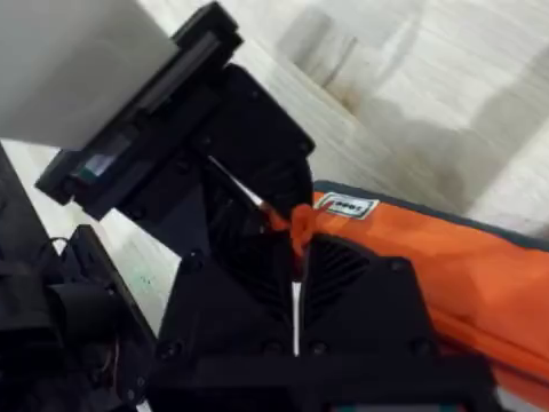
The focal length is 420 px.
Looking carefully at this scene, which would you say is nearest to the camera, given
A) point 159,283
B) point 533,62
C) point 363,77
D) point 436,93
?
point 533,62

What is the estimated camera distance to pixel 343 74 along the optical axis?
321mm

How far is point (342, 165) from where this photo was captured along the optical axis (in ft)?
1.037

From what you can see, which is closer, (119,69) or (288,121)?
(119,69)

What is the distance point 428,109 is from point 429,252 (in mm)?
117

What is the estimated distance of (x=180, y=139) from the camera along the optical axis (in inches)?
7.11

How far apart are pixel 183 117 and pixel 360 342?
0.115m

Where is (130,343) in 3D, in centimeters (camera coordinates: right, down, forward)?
(-14.2, 13.7, 42.5)

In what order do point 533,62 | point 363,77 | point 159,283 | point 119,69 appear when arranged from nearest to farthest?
1. point 119,69
2. point 533,62
3. point 363,77
4. point 159,283

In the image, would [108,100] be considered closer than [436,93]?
Yes

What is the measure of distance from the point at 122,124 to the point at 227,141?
0.046 m

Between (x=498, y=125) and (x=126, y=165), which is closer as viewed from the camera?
(x=126, y=165)

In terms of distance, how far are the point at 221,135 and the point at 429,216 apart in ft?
0.415

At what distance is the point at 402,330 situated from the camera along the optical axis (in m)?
0.118

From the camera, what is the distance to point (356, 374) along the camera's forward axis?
0.318 ft

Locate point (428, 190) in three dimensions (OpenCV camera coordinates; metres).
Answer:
(0.104, -0.011, 0.280)

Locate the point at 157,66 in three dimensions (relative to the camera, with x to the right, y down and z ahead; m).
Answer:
(-0.044, -0.052, 0.157)

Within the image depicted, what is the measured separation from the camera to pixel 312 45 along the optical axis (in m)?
0.338

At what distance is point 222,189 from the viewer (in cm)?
20.8

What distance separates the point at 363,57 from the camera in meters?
0.312

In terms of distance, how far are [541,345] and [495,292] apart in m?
0.030

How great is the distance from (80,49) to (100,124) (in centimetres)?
4.4

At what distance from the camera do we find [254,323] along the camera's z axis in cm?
12.3
